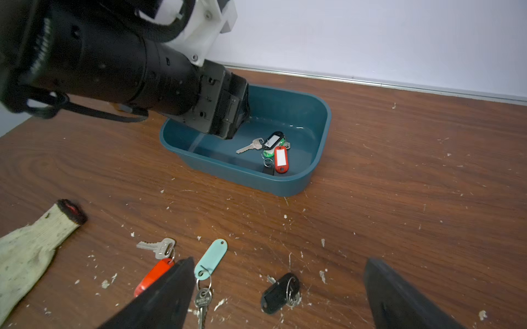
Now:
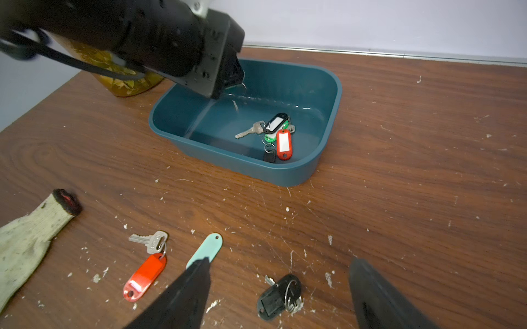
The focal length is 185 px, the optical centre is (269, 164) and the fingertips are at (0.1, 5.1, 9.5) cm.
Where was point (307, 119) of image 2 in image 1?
[300, 137]
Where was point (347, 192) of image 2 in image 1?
[336, 201]
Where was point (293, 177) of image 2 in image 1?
[290, 188]
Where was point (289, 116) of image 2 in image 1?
[285, 135]
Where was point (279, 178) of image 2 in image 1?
[278, 189]
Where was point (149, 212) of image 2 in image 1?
[156, 220]
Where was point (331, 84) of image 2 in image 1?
[322, 108]
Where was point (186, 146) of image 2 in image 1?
[192, 160]
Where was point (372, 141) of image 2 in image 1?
[357, 158]
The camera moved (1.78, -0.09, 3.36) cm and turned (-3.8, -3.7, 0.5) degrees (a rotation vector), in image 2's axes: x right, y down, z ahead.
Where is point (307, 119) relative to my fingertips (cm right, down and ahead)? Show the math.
In image 1: (300, 137)
Lens distortion: small
Corrected for the turn = (300, 137) rotated by (3.8, 3.7, -0.5) degrees = (313, 124)
Parallax in x = 313 - 307 = 6 px, too small to triangulate
Depth by eye: about 30.5 cm
Right of the camera: about 6.2 cm
Down from the camera: about -6.9 cm
From the fingertips = (right, down, depth) - fingertips = (6.2, -6.9, 30.5) - (0.1, 5.1, 9.5) = (6.1, -12.0, 21.0) cm
Between the fingers? no
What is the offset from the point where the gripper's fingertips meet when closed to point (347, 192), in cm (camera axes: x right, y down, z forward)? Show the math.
In image 1: (336, 201)
Lens distortion: small
Corrected for the turn = (336, 201) rotated by (3.8, 3.7, -0.5) degrees = (349, 189)
Parallax in y = 189 - 192 = -3 px, too small to triangulate
Depth by eye: about 23.7 cm
Right of the camera: about 10.0 cm
Down from the camera: about 3.4 cm
From the fingertips = (right, down, depth) - fingertips = (10.0, 3.4, 23.7) - (0.1, 5.1, 9.5) = (9.9, -1.7, 14.2) cm
Between the fingers? no
